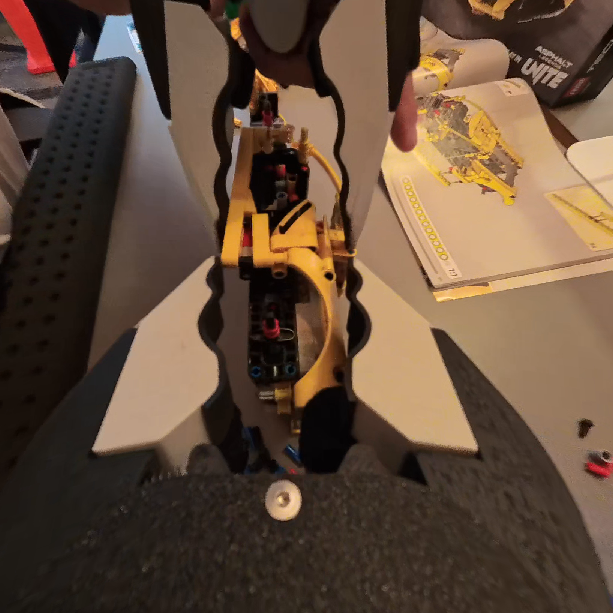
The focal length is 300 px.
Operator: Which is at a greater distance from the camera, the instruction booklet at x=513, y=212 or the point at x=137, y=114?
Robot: point at x=137, y=114
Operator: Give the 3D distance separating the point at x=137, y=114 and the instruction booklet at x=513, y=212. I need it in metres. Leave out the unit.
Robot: 0.478
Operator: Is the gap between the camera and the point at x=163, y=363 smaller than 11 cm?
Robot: yes
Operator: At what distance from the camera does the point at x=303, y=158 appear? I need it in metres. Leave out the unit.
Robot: 0.188
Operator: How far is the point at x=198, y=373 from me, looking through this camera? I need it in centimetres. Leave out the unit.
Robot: 7.6
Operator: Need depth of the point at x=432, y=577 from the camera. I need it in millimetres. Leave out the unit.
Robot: 45
